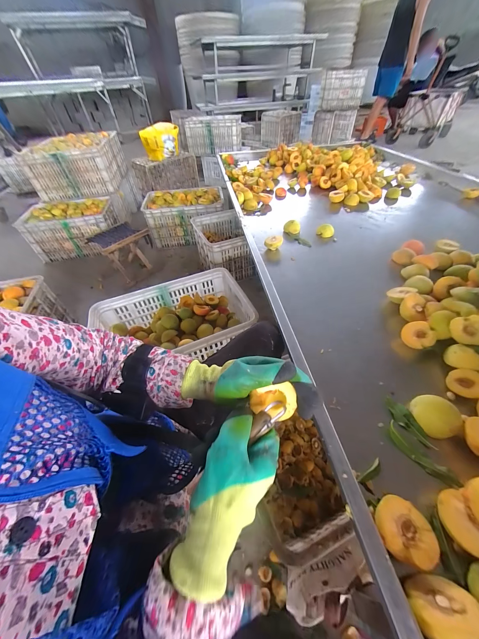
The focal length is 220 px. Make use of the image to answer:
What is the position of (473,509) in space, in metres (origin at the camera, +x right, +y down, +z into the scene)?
(0.286, 0.232, 0.275)

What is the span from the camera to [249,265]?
1.16 metres

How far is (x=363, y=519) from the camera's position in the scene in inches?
10.54

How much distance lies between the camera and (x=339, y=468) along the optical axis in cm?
29.7

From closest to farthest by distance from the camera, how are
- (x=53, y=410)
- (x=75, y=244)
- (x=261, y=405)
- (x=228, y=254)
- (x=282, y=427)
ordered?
1. (x=53, y=410)
2. (x=261, y=405)
3. (x=282, y=427)
4. (x=228, y=254)
5. (x=75, y=244)

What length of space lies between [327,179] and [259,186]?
1.146 feet

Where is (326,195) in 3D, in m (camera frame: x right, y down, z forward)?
(0.442, -0.626, 1.139)

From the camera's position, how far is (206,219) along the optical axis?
4.530ft

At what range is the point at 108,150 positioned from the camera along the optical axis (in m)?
1.70

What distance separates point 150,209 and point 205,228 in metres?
0.37

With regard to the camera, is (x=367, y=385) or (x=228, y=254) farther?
(x=228, y=254)

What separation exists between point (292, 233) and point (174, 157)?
1.70 m

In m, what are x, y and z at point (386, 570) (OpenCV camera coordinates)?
(0.156, 0.266, 0.238)

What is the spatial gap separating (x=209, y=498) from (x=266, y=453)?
0.07 m

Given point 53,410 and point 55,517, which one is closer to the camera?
point 55,517

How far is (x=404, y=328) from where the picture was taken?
0.49m

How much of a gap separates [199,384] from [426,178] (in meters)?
1.65

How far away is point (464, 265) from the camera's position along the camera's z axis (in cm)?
60.8

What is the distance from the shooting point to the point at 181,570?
0.582ft

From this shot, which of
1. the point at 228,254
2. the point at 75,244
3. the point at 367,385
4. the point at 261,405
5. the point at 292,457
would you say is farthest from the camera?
the point at 75,244

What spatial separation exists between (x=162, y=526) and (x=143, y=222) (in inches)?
81.27

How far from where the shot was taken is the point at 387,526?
0.27 m

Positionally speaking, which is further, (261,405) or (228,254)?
(228,254)
